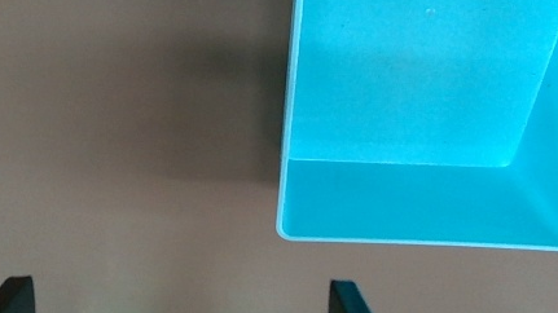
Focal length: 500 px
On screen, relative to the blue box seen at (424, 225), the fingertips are lower.
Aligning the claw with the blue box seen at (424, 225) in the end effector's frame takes 18.0 cm right and 6.2 cm down.
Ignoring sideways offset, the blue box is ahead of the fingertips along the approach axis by 23.6 cm.
